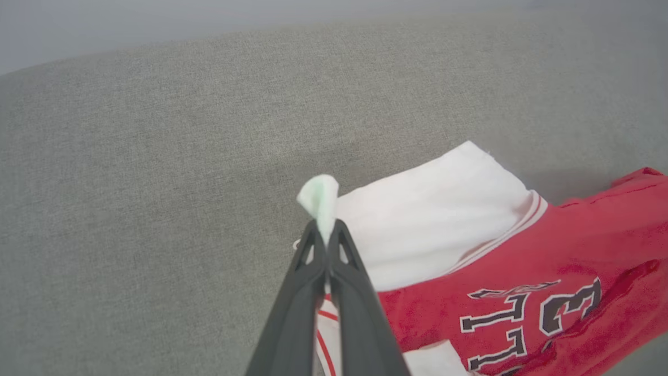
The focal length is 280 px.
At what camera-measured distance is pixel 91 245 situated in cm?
21.0

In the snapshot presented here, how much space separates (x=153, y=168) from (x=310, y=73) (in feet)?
0.558

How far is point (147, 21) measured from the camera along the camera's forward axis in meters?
0.383

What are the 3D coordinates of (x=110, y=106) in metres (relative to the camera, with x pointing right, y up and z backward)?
(-0.204, 0.074, -0.241)

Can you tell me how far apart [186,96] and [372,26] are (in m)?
0.218

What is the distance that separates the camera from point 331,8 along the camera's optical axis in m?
0.471

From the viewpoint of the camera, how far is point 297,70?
278 mm

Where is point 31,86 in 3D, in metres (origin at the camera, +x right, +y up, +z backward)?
(-0.286, 0.096, -0.240)

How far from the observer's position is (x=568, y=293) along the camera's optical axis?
259mm

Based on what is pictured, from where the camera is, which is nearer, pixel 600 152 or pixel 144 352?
pixel 144 352

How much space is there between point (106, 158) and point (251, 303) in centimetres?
17.3

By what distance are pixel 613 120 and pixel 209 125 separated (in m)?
0.475

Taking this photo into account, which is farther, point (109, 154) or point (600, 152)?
point (600, 152)

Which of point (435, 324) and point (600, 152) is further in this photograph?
point (600, 152)

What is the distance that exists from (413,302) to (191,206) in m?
0.199

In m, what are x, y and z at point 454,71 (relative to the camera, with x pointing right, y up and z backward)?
(0.136, 0.131, -0.309)

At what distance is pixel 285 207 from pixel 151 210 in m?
0.108

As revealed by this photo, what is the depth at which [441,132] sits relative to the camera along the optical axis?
0.914 ft

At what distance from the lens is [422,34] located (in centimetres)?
32.3

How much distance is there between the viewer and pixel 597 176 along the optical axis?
0.305m

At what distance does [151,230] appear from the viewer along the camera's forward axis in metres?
0.218
